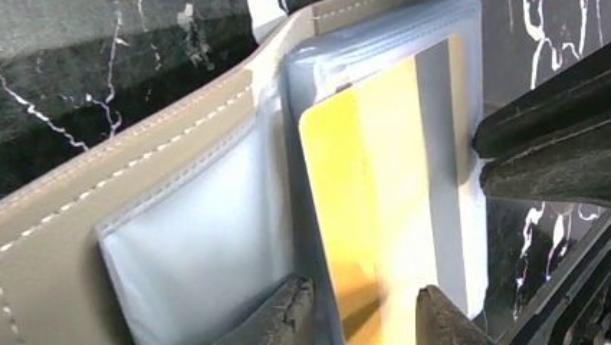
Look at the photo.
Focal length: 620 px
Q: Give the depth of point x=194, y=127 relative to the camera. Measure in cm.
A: I'd say 11.6 cm.
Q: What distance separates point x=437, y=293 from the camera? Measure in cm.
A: I'd say 13.0 cm.
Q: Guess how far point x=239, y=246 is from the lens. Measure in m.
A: About 0.125 m from the camera.
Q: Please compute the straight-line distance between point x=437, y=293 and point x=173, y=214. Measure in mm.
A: Straight line: 57 mm.
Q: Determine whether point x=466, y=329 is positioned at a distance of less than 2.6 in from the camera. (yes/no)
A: no
